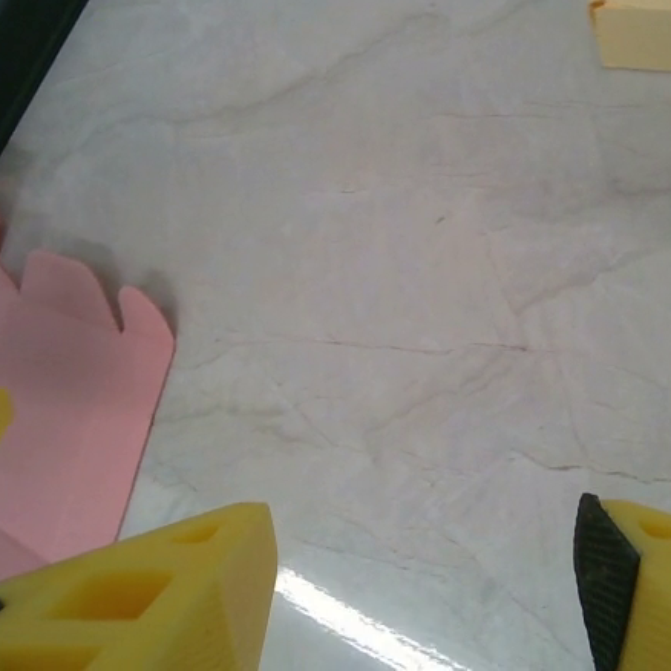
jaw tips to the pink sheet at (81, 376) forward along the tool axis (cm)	24.3
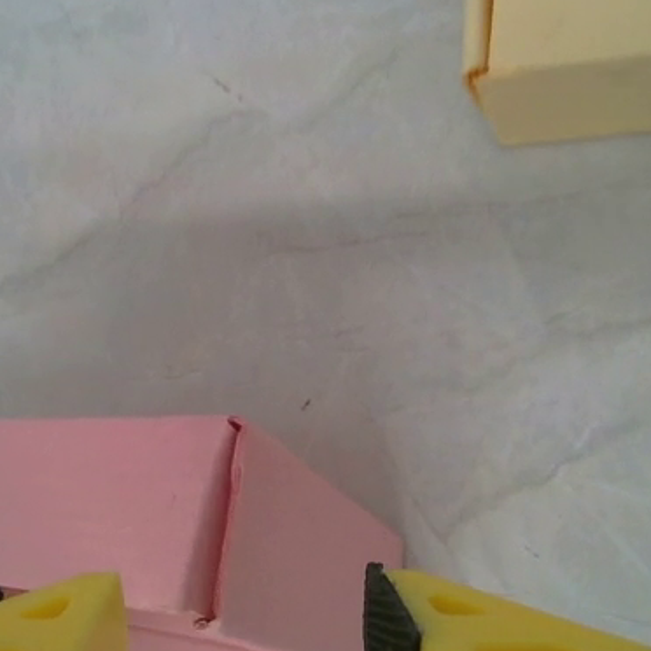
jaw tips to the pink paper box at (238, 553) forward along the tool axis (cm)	3.3
